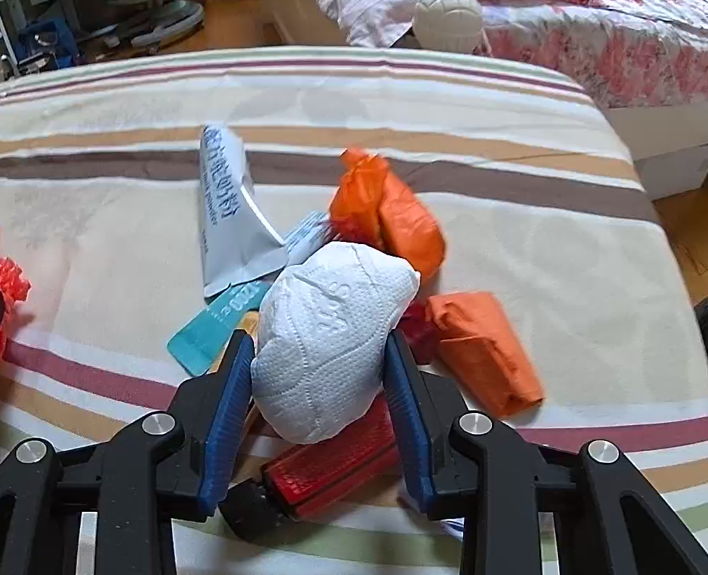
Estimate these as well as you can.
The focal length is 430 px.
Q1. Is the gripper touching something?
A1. Yes, it is.

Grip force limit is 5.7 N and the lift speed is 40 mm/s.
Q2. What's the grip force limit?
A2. 5.7 N

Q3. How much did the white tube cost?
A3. The photo doesn't show its price, so I can't tell.

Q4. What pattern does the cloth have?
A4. Multicolored stripes

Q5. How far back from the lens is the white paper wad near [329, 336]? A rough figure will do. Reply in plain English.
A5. It's 11cm away.

